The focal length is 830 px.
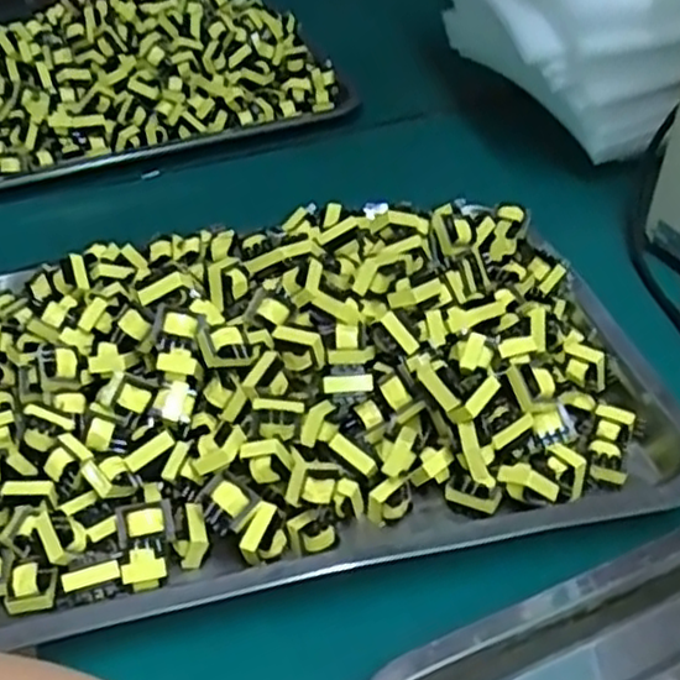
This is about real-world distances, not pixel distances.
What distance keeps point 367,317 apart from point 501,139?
322 mm

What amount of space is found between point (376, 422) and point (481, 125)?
37.6 cm

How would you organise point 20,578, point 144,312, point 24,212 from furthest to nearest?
1. point 24,212
2. point 144,312
3. point 20,578

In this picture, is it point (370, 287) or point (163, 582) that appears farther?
point (370, 287)

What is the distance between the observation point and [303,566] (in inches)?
14.23

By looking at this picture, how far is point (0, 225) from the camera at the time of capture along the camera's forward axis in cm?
64.9

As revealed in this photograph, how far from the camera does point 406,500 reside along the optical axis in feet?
1.335

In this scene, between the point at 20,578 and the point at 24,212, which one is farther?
the point at 24,212

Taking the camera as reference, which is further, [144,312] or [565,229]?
[565,229]

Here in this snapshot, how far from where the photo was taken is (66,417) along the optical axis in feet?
1.339

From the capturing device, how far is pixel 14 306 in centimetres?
49.6

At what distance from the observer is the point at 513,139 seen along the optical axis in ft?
2.280

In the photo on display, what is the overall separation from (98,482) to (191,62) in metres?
0.421

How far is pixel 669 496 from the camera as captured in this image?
402 mm

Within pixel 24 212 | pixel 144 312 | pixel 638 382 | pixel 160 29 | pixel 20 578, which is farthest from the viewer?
pixel 160 29

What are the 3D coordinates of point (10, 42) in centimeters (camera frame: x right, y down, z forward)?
(-27.1, -24.4, 68.1)

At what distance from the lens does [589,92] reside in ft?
1.915

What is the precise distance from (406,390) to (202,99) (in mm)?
387

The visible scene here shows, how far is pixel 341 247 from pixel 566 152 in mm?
282

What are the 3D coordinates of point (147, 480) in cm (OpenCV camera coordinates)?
(-9.4, 6.8, 39.8)

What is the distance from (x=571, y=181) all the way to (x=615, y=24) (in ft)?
0.490

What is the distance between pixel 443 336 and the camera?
0.441 m

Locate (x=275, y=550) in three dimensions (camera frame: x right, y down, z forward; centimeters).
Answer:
(-3.0, 9.7, 37.7)
